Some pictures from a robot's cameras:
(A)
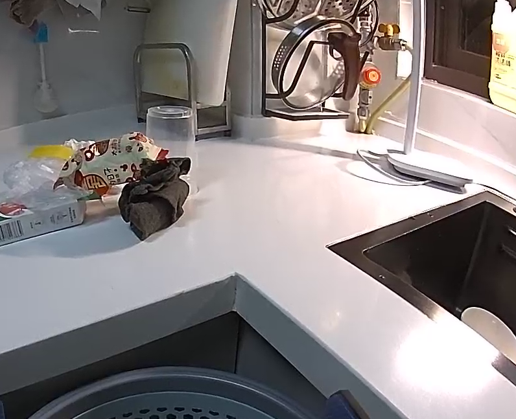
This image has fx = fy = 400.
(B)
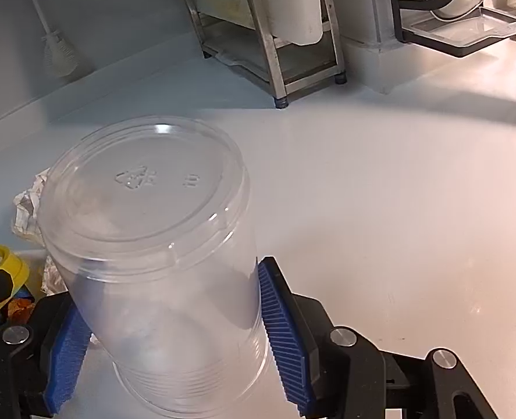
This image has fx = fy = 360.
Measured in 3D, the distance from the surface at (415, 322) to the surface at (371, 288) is 3.0 centimeters.
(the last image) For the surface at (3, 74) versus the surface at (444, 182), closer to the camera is the surface at (444, 182).
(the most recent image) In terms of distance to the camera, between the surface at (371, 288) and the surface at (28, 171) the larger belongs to the surface at (28, 171).
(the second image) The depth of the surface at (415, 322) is 15.7 centimeters.
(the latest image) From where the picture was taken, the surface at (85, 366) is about 16.6 centimeters away.
